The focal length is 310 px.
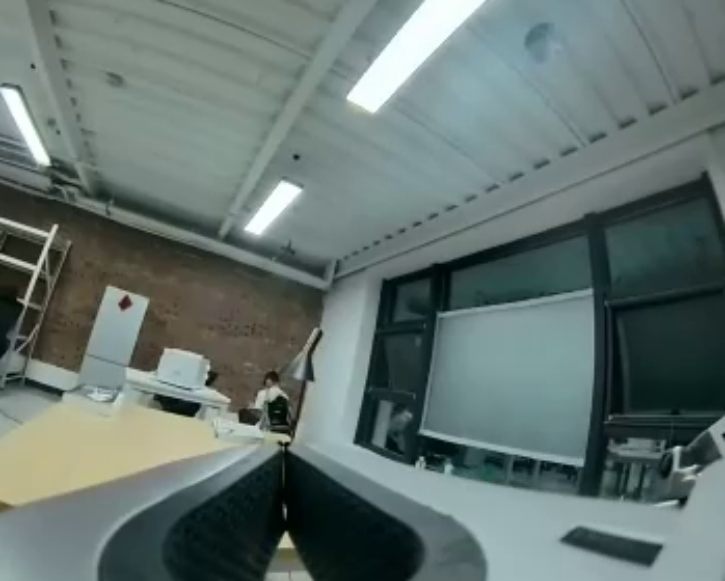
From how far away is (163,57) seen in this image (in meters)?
1.589

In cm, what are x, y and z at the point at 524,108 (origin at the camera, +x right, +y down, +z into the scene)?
(113.4, -118.6, 191.5)

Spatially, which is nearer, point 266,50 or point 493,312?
point 266,50

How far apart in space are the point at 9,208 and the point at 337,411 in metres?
5.425

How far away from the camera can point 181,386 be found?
2023 millimetres

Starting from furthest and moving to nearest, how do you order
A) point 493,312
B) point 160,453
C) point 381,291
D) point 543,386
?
1. point 381,291
2. point 493,312
3. point 543,386
4. point 160,453

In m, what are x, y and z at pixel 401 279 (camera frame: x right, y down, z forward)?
(0.532, -0.152, 4.279)

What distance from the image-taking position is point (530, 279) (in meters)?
2.884

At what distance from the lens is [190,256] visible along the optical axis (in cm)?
402.8

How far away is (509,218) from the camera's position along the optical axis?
2.702 metres

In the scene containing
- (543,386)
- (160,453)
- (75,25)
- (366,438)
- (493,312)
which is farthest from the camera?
(366,438)

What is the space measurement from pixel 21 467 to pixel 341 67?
7.729 feet

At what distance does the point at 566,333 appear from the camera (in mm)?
2399

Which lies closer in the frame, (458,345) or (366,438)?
(458,345)

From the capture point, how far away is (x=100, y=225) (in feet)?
10.824

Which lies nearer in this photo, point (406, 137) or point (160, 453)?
point (160, 453)

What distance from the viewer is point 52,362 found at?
2705 millimetres

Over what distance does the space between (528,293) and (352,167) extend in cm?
197.4

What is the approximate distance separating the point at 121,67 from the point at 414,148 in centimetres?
240.8

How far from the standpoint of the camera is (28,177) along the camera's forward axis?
2.480 meters

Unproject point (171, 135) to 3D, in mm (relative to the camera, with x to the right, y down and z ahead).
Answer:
(-1734, -1503, 2396)

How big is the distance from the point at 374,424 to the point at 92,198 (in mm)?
4845

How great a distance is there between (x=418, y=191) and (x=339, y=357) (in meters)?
2.415
